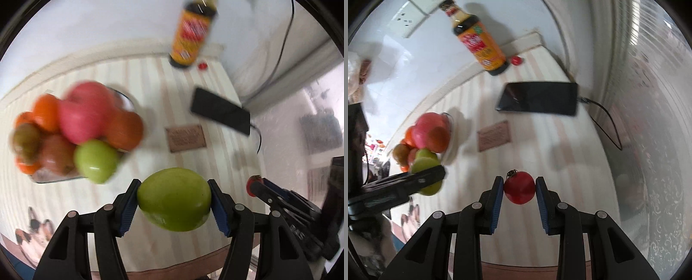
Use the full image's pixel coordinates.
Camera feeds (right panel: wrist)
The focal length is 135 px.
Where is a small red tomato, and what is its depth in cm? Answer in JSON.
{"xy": [519, 187], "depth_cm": 11.7}
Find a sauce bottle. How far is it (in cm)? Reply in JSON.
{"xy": [481, 49], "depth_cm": 22.8}
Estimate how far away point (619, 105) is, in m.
0.231
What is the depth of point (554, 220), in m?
0.066
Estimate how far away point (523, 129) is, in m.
0.234
